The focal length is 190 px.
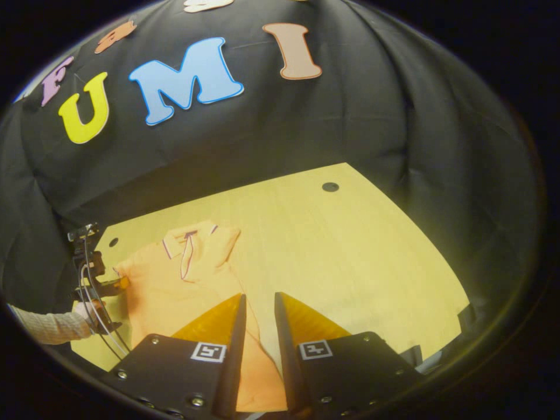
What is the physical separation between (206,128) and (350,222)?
1.791 feet

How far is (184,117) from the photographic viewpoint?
1.587ft

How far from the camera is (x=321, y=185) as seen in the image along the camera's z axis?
2.030 feet

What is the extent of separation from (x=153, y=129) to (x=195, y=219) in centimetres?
39.2

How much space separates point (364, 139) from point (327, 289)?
62.2 cm

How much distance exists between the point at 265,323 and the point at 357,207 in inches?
15.58

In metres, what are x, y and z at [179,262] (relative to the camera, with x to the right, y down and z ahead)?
(-0.248, 0.151, 0.403)

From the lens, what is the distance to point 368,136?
0.620 m

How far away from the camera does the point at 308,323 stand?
97mm

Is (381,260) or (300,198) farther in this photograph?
(300,198)

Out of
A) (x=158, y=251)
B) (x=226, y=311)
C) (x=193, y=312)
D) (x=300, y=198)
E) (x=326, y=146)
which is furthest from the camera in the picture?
(x=326, y=146)

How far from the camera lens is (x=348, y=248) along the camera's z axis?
1.247ft

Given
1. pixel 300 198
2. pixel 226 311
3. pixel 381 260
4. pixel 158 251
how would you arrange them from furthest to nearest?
pixel 300 198
pixel 158 251
pixel 381 260
pixel 226 311

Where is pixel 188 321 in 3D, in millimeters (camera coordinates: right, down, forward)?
(-165, 238, 261)

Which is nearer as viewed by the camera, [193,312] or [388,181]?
[193,312]

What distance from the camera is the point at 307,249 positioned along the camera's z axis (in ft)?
1.311

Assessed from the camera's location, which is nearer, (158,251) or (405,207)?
(158,251)

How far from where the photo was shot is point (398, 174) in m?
0.675

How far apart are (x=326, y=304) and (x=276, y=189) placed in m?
0.460

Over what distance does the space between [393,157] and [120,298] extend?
3.545ft

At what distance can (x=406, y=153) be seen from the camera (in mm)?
598

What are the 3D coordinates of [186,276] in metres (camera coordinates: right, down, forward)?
(-0.206, 0.171, 0.356)

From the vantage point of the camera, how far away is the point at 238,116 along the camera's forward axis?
0.536m
